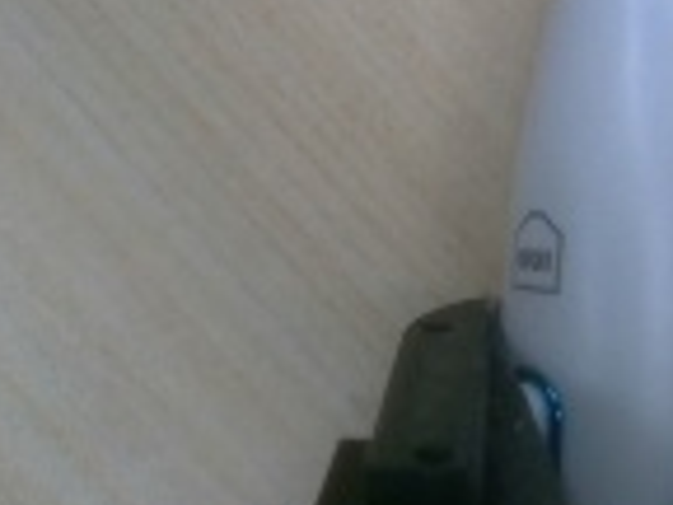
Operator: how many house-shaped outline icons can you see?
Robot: Just one
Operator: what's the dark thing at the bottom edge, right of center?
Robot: Part of the gripper
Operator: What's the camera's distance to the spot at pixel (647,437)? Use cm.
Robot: 7.8 centimeters
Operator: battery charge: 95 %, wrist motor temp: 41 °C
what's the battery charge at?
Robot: 95 %
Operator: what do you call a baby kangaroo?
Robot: A joey
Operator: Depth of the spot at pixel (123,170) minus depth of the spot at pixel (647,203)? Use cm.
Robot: 4.4 centimeters
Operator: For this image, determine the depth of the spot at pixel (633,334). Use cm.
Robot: 7.8 centimeters
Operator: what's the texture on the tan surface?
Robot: It has fine diagonal streaks like wood grain.
